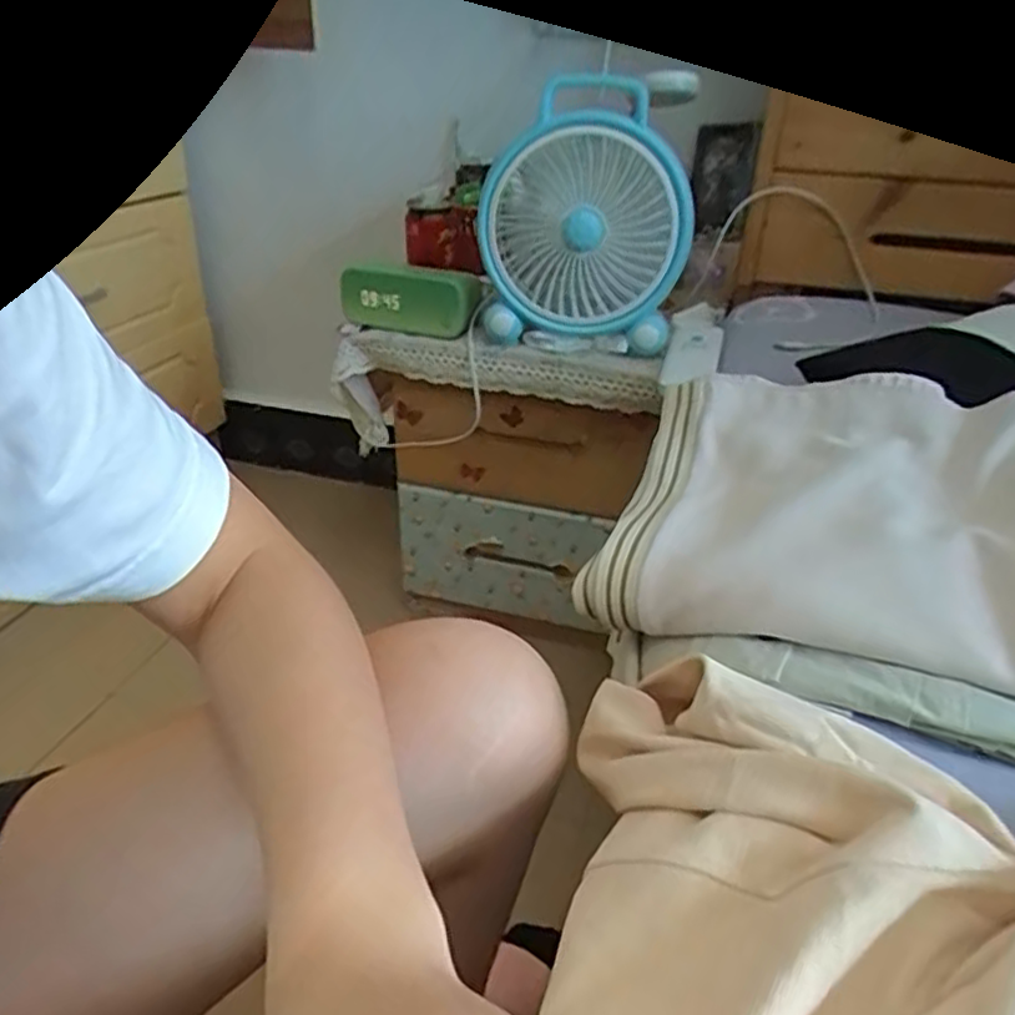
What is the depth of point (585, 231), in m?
0.70
